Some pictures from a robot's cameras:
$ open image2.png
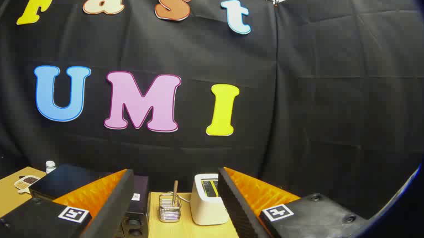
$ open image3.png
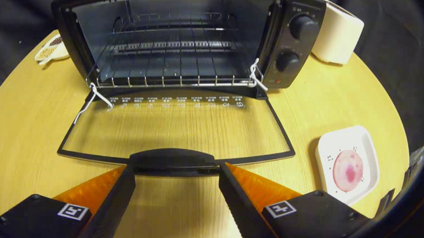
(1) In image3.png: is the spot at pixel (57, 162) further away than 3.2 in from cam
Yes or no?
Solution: Yes.
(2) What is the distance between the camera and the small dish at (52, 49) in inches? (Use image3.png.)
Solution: 12.5
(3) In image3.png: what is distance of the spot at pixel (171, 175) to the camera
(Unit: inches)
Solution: 8.2
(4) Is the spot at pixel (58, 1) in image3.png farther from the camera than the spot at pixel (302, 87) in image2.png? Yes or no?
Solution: No.
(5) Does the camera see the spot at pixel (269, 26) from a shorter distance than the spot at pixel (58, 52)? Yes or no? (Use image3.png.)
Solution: Yes.
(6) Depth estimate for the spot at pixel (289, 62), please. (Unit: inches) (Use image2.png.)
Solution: 38.2
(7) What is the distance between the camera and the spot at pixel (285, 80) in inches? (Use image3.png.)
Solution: 11.1
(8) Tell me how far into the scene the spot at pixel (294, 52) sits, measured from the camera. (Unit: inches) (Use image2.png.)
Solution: 37.1
